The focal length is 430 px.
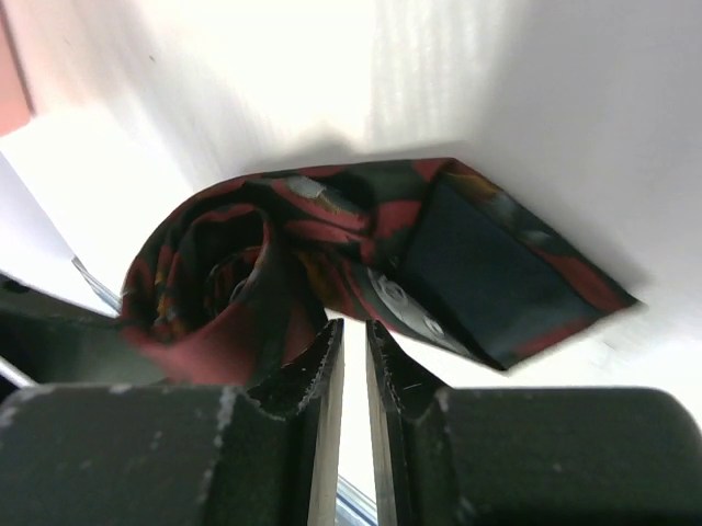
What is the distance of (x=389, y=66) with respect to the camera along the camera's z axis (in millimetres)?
124

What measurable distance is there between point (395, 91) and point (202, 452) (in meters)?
0.121

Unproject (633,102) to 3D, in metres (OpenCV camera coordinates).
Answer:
(0.063, -0.039, 0.091)

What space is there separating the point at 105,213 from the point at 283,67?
31.4 centimetres

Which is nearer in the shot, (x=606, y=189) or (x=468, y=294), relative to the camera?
(x=606, y=189)

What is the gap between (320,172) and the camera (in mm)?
160

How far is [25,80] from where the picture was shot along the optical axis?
311 millimetres

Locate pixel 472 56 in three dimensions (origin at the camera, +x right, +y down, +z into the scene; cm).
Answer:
(3.2, -5.7, 10.7)

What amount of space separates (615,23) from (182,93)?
0.180 metres

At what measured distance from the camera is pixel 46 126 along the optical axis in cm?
34.6

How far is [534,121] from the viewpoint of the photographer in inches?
4.21

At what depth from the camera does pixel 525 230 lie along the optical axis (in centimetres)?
12.2

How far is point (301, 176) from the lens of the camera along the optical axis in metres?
0.165

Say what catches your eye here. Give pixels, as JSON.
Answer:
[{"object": "tie", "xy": [329, 247]}]

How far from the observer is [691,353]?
0.119m

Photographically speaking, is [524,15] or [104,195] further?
[104,195]

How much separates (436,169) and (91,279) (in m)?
0.689

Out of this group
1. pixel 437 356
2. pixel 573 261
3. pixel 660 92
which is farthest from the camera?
pixel 437 356
